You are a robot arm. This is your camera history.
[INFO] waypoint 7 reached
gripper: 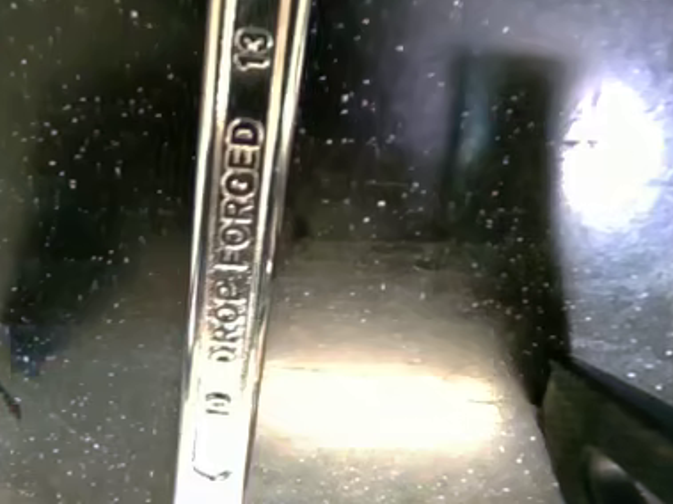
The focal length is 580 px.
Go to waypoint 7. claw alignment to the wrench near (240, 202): Left by 0 cm and up by 4 cm
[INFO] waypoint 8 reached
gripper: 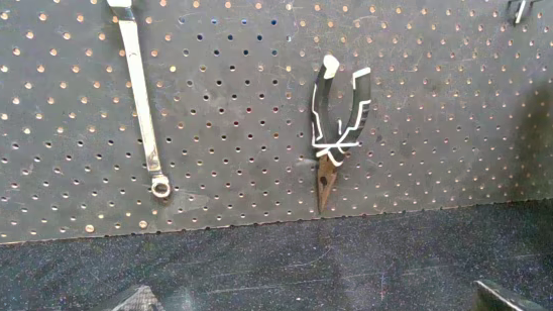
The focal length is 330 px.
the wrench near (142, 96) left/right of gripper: Left
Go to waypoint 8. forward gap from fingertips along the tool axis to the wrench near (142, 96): 21 cm
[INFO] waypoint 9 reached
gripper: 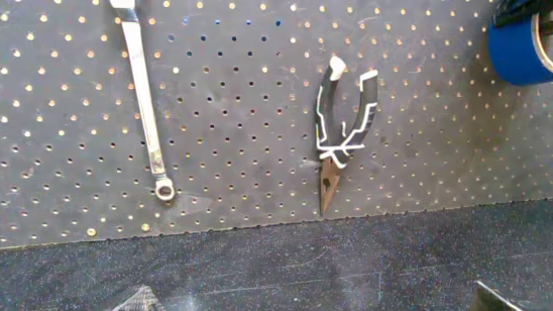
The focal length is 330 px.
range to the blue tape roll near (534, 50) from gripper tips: 32 cm
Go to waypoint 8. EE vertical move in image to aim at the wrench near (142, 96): Up
